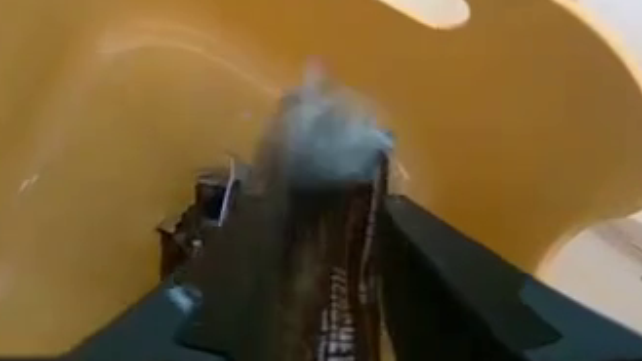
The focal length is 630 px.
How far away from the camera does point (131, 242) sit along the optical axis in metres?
0.171

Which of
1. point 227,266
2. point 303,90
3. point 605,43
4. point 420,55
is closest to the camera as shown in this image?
point 227,266

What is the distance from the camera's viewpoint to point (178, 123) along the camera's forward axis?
0.179 metres

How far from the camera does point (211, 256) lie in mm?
81

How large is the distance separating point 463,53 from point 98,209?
103 mm

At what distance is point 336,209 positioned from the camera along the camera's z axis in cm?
17.4

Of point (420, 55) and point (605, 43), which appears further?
point (420, 55)

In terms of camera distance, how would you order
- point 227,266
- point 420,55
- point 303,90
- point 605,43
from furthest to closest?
point 303,90 > point 420,55 > point 605,43 > point 227,266

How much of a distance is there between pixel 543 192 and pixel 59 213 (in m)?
0.123

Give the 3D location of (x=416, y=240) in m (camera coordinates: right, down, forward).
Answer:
(0.013, 0.008, 0.088)

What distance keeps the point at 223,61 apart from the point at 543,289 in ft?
0.431

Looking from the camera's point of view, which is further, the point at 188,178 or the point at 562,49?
the point at 188,178

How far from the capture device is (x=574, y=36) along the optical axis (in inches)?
5.29

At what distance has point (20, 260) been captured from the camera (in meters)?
0.162

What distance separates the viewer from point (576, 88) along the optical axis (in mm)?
141

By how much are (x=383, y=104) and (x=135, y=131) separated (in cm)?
7.1

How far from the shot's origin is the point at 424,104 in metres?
0.172

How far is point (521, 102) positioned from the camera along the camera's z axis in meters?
0.151

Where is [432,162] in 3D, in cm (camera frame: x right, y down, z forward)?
(3.2, -0.5, 18.6)

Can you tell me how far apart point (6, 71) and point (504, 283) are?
4.58 inches

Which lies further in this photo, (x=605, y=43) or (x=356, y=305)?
(x=356, y=305)

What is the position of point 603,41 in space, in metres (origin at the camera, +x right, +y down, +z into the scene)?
(0.058, -0.029, 0.133)

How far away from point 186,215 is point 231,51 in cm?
5.1
